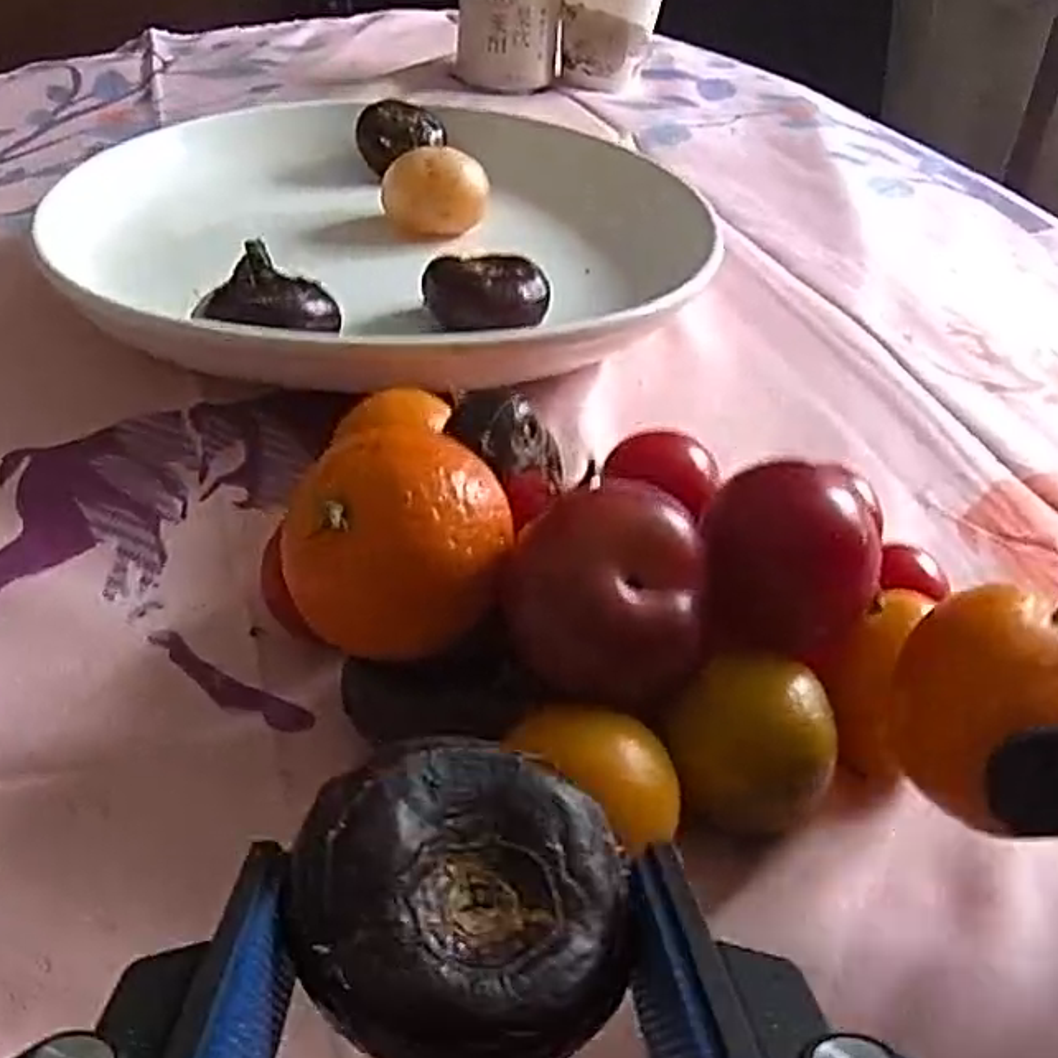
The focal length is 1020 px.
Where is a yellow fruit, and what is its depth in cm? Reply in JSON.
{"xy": [605, 753], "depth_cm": 17.3}
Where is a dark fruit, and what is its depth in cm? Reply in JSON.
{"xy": [458, 887], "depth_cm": 10.6}
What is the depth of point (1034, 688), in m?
0.143
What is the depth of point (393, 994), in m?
0.101
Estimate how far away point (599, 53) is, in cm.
57.9
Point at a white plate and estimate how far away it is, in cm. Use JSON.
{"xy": [147, 224], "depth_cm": 37.6}
